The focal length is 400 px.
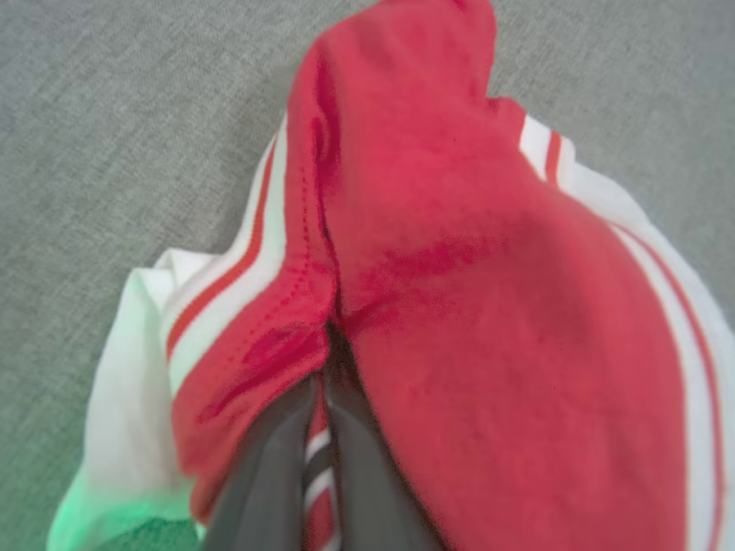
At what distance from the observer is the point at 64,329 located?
87mm

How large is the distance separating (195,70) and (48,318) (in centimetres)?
7.4

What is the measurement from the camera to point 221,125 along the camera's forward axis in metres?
0.102

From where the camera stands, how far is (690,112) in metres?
0.144

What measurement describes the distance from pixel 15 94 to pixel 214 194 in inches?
2.34

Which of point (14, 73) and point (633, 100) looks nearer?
point (14, 73)

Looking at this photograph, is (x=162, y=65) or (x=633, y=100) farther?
(x=633, y=100)

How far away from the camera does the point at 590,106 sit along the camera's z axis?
13.1 cm

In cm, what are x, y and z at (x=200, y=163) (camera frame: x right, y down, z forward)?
(-4.3, -2.9, 10.0)

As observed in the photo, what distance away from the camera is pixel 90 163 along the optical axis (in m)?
0.093

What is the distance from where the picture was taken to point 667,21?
14.8cm

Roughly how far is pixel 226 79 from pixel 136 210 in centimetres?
4.3

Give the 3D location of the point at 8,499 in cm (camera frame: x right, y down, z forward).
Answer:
(-8.1, 5.1, 8.0)

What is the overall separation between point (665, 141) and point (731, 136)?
1.34 inches

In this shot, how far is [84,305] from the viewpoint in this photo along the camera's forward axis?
0.089 meters

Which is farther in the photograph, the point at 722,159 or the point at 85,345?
the point at 722,159

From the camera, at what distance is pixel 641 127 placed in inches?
5.36

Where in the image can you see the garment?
[475, 297]
